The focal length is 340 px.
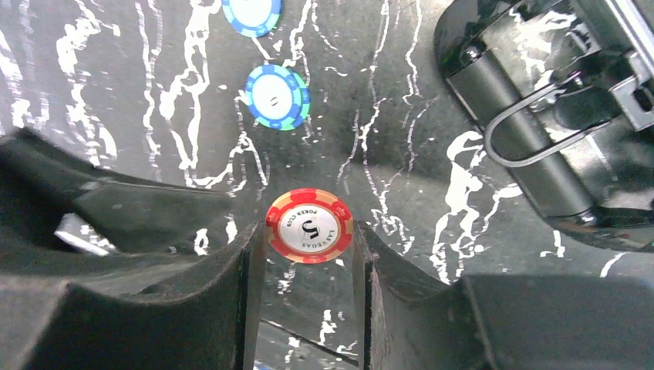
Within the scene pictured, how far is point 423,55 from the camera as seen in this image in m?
0.177

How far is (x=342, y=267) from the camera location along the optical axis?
0.255m

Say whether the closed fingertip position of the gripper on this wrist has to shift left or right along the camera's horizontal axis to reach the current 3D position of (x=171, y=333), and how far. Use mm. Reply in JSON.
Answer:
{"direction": "left", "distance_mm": 16}

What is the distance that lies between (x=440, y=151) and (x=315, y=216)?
92mm

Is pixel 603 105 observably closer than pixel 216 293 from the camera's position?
No

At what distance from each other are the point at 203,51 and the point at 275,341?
26.5 centimetres

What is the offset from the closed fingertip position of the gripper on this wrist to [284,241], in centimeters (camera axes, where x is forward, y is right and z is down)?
(0.3, -1.2, 0.7)

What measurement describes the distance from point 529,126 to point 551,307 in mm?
143

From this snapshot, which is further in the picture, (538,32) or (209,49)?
(209,49)

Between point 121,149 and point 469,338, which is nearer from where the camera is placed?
point 469,338

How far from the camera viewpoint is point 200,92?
24.0cm

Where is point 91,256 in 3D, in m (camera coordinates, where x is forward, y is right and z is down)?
(0.137, -0.098, 0.028)

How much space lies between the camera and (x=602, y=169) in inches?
6.54

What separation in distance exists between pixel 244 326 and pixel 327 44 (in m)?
0.159

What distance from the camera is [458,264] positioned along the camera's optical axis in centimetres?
21.7

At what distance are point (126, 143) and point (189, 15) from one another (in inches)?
5.27

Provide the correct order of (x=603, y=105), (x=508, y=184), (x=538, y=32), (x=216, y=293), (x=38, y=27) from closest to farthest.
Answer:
(x=216, y=293), (x=603, y=105), (x=538, y=32), (x=508, y=184), (x=38, y=27)

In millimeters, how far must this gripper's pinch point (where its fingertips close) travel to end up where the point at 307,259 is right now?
18

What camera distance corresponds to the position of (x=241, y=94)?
22.8cm

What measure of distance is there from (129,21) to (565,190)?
11.58 inches

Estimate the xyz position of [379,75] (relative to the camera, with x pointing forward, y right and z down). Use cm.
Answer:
(18.9, 2.9, -6.4)

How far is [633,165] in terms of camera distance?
6.33 inches

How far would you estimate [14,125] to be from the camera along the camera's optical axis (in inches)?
13.58

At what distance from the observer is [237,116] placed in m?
0.236

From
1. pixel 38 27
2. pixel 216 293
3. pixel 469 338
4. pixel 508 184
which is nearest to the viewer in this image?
pixel 469 338

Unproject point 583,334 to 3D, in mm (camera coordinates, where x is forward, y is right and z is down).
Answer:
(31, 24, 14)

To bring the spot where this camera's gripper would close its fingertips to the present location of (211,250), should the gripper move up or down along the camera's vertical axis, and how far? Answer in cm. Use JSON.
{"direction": "down", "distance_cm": 4.0}
